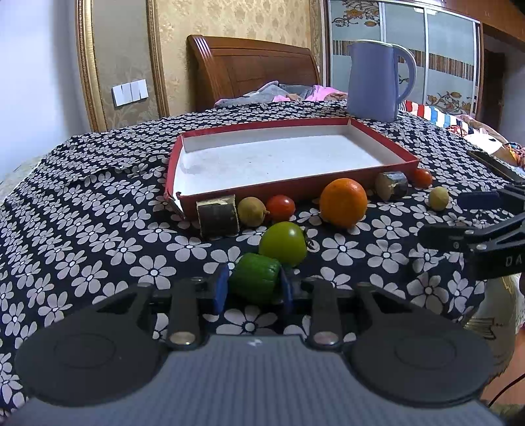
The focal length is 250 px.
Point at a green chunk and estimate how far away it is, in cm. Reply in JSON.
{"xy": [254, 277], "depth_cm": 13.6}
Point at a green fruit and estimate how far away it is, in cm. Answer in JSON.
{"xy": [283, 243], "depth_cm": 16.3}
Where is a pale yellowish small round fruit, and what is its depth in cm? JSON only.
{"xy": [438, 199], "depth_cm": 21.5}
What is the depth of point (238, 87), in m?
1.36
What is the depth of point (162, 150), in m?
0.41
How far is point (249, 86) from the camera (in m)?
1.46
